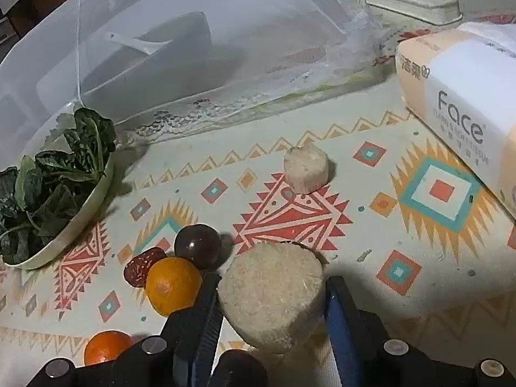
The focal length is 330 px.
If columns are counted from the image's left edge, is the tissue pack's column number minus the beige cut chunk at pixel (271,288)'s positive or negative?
Positive.
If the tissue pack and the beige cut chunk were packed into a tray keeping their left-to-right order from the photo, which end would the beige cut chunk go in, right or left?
Left.
